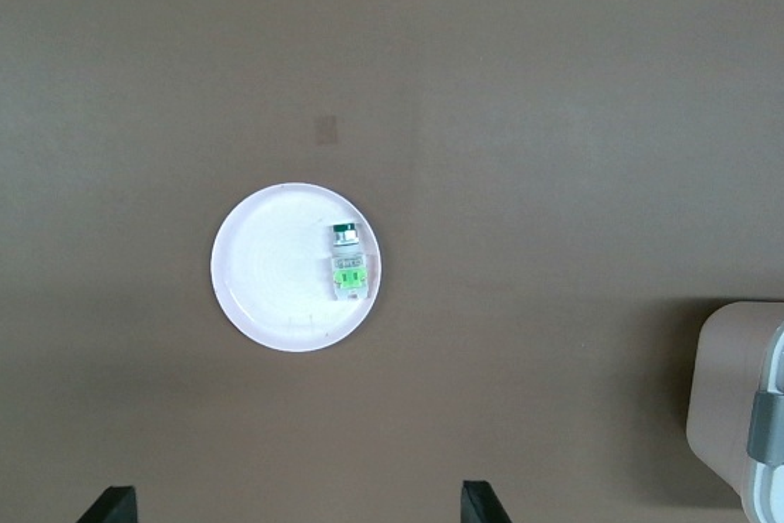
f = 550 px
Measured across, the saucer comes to 7.3 inches.
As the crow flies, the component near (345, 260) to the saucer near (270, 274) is 3.4 inches.
